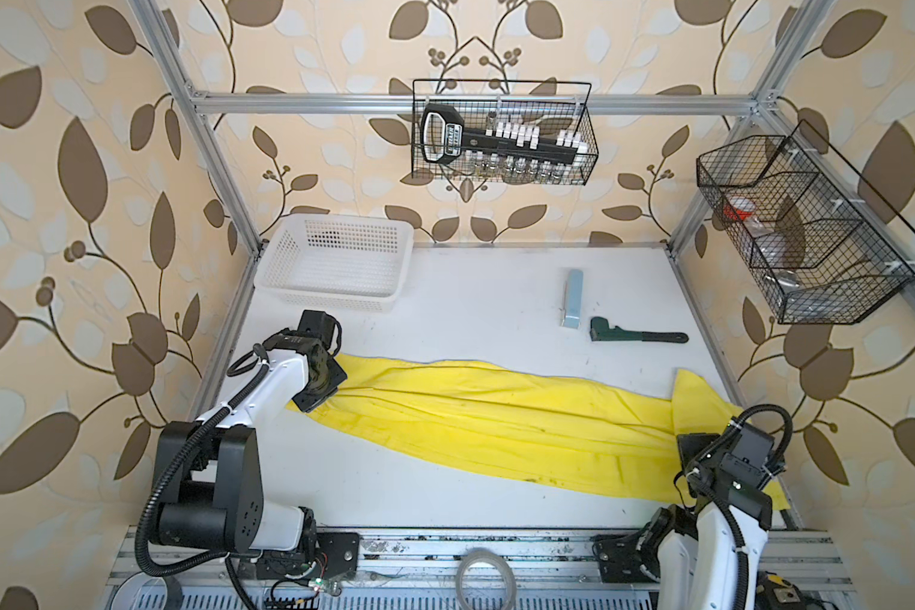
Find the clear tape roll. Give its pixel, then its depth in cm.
(481, 555), 78.4 cm
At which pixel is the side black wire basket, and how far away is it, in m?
(819, 244), 0.749 m
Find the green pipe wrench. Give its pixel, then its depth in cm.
(599, 329), 103.3 cm
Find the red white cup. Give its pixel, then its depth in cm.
(739, 209), 82.6 cm
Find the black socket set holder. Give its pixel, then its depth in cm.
(445, 135), 86.2 cm
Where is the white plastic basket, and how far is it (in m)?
(314, 261), 1.181 m
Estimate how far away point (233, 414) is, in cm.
48.3
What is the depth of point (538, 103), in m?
0.916
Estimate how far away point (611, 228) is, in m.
1.229
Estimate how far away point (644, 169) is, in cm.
107.8
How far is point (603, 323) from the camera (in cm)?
105.1
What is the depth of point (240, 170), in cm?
108.6
